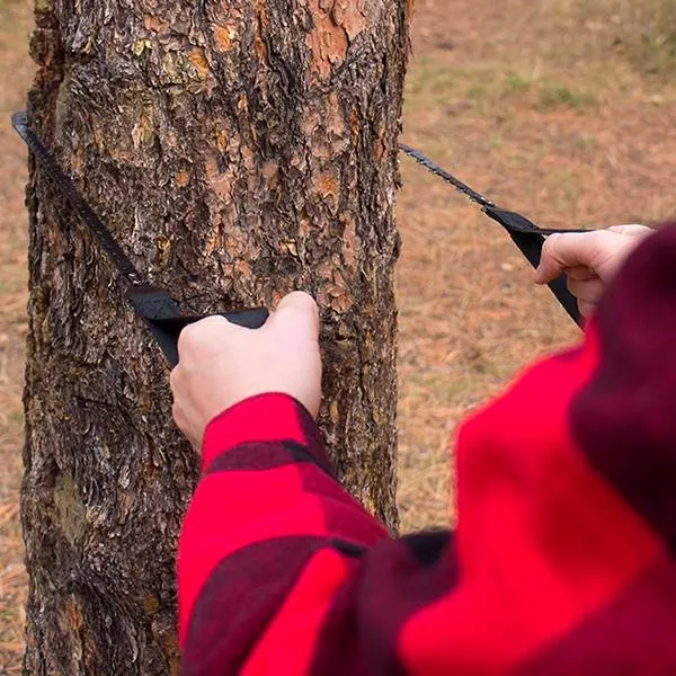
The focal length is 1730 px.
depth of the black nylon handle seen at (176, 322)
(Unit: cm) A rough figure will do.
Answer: 123 centimeters
